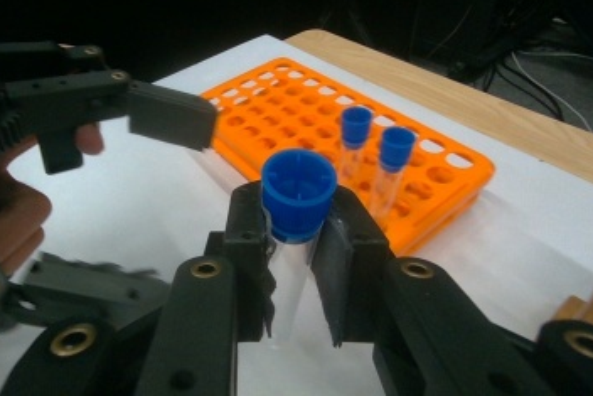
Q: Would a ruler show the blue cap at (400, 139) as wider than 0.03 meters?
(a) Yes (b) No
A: b
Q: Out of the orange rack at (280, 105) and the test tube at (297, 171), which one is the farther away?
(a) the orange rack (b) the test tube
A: a
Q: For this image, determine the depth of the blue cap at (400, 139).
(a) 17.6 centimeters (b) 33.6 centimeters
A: a
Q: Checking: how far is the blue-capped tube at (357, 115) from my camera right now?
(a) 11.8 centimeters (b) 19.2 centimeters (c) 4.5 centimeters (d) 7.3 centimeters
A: b
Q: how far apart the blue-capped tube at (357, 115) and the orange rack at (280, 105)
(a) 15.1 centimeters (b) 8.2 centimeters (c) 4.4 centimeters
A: a
